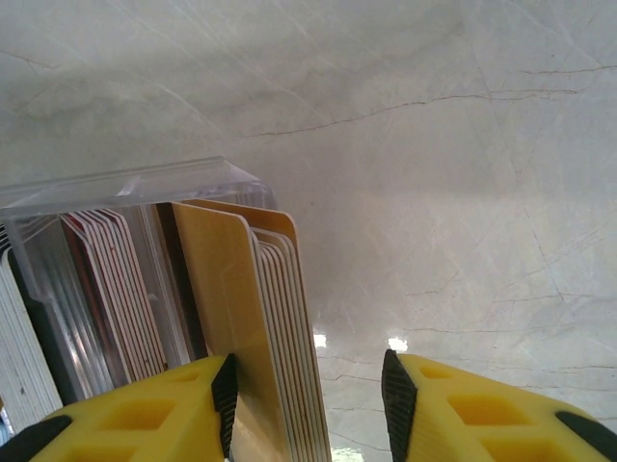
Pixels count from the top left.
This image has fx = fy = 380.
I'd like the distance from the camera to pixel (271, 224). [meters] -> 0.08 meters
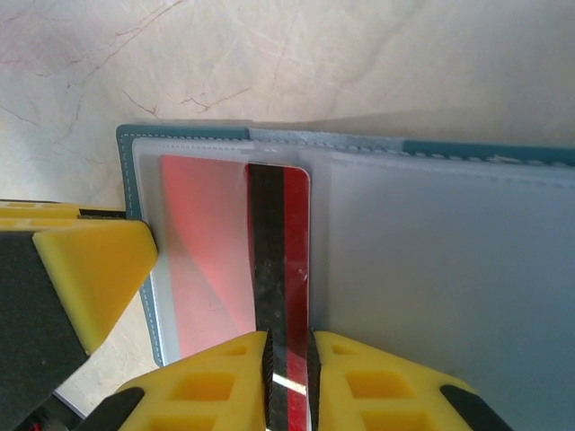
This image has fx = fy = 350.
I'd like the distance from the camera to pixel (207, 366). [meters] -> 0.07 meters
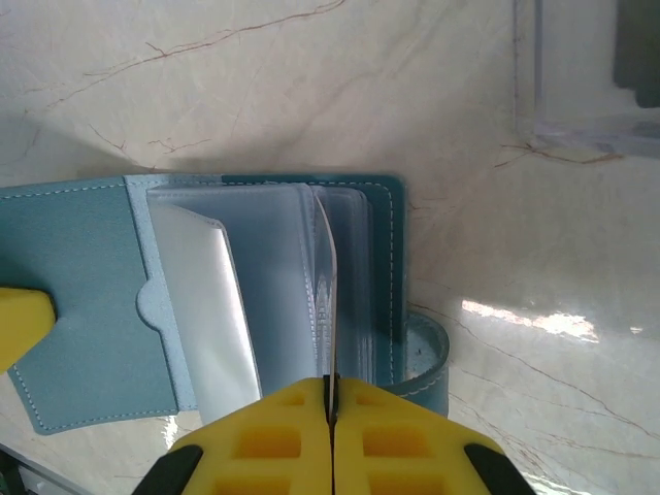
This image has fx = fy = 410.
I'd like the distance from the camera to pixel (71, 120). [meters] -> 0.15 meters
